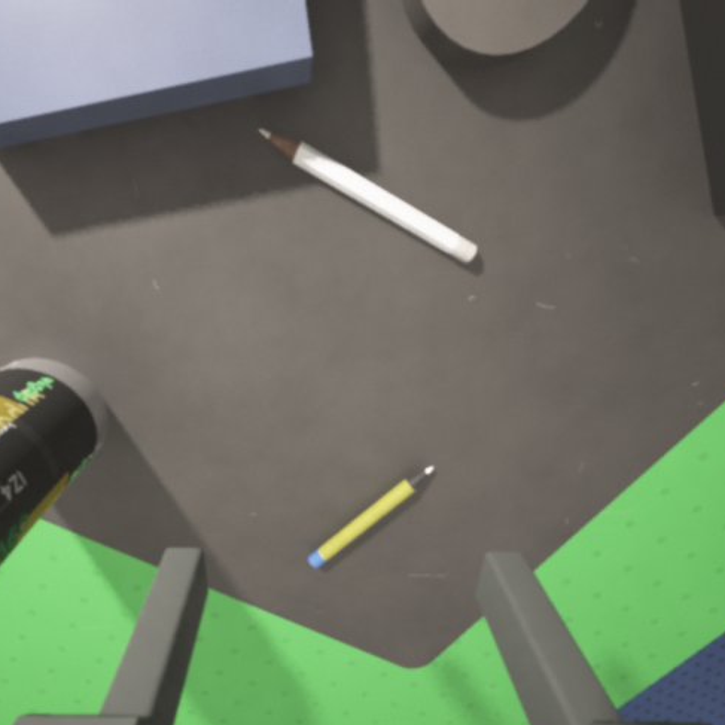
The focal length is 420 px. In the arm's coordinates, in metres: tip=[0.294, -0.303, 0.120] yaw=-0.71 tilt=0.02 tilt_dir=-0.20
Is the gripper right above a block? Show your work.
Block: at (82, 60)
Where the gripper would land: (322, 390)
Error right in the image ≈ -0.085 m
Error up in the image ≈ 0.133 m
Image right, in the arm's axes = (cos(yaw), sin(yaw)) = (cos(-0.71), sin(-0.71)) = (0.758, -0.652)
Image up, in the arm's axes = (-sin(yaw), cos(yaw)) = (0.652, 0.758)
Move = error right × image right + error up × image up = -0.085 × (0.758, -0.652) + 0.133 × (0.652, 0.758) = (0.022, 0.156) m
New position = tip + move = (0.294, -0.303) + (0.022, 0.156) = (0.316, -0.147) m
Length of the move = √(0.022² + 0.156²) = 0.158 m
Lined up (within 0.02 m)? 0.158 ≥ 0.02, so no
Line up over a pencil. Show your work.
Pencil: at (374, 197)
Where the gripper would land: (322, 390)
Error right in the image ≈ 0.019 m
Error up in the image ≈ 0.094 m
Image right, in the arm's axes = (cos(yaw), sin(yaw)) = (cos(-0.71), sin(-0.71)) = (0.758, -0.652)
Image up, in the arm's axes = (-sin(yaw), cos(yaw)) = (0.652, 0.758)
Move = error right × image right + error up × image up = 0.019 × (0.758, -0.652) + 0.094 × (0.652, 0.758) = (0.076, 0.059) m
New position = tip + move = (0.294, -0.303) + (0.076, 0.059) = (0.370, -0.244) m
Length of the move = √(0.076² + 0.059²) = 0.096 m
Lined up to begin with (within 0.02 m)? 0.096 ≥ 0.02, so no
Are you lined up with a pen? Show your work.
Pen: at (368, 518)
Where the gripper would land: (322, 390)
Error right in the image ≈ 0.029 m
Error up in the image ≈ -0.080 m
Image right, in the arm's axes = (cos(yaw), sin(yaw)) = (cos(-0.71), sin(-0.71)) = (0.758, -0.652)
Image up, in the arm's axes = (-sin(yaw), cos(yaw)) = (0.652, 0.758)
Move = error right × image right + error up × image up = 0.029 × (0.758, -0.652) + (-0.080) × (0.652, 0.758) = (-0.030, -0.080) m
New position = tip + move = (0.294, -0.303) + (-0.030, -0.080) = (0.264, -0.383) m
Length of the move = √((-0.030)² + (-0.080)²) = 0.085 m
Lined up (within 0.02 m)? 0.085 ≥ 0.02, so no
